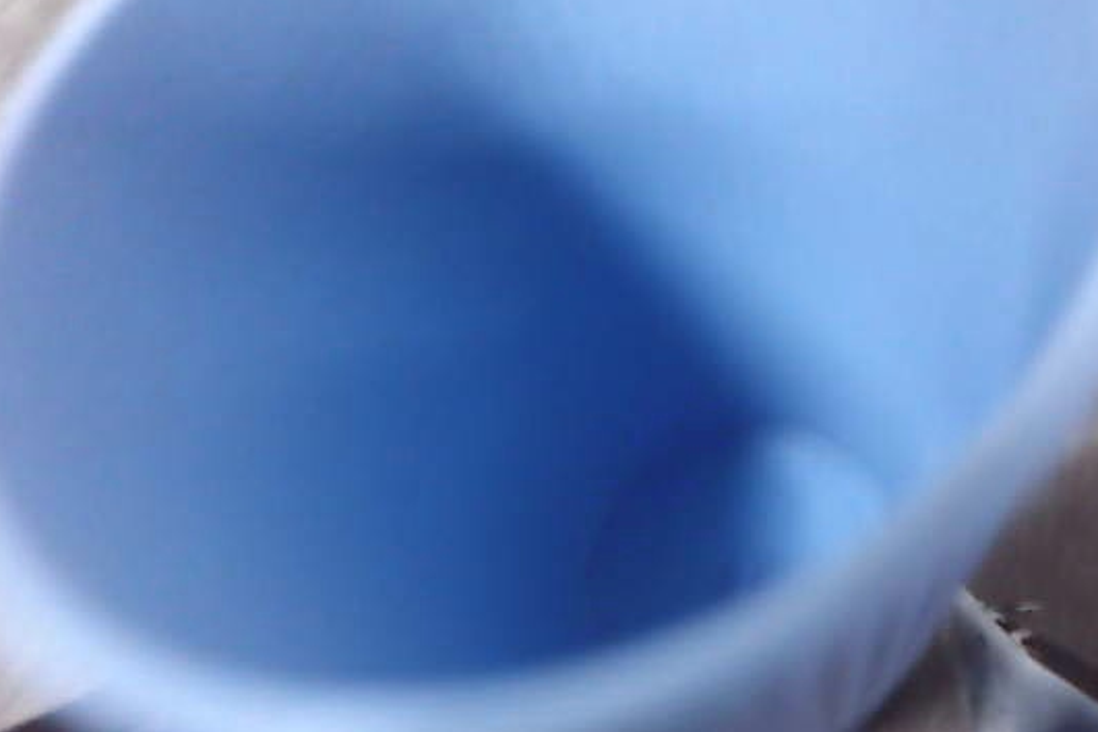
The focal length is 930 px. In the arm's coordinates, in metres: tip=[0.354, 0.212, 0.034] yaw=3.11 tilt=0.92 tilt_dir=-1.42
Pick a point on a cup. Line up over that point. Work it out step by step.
Cup: at (515, 369)
Spot straight below the gripper: (657, 659)
Gap right in the picture: about -0.012 m
Gap up in the picture: about 0.029 m
Picture right, in the arm's axes = (cos(yaw), sin(yaw)) = (cos(3.11), sin(3.11)) = (-1.000, 0.032)
Picture up, in the arm's axes = (-sin(yaw), cos(yaw)) = (-0.032, -1.000)
Move = gap right * picture right + gap up * picture up = -0.012 * (-1.000, 0.032) + 0.029 * (-0.032, -1.000) = (0.011, -0.029) m
Goal = tip + move = (0.354, 0.212) + (0.011, -0.029) = (0.365, 0.183) m
Distance to move = sqrt(0.011^2 + (-0.029)^2) = 0.031 m
Lined up already (within 0.02 m)? 0.031 >= 0.02, so no
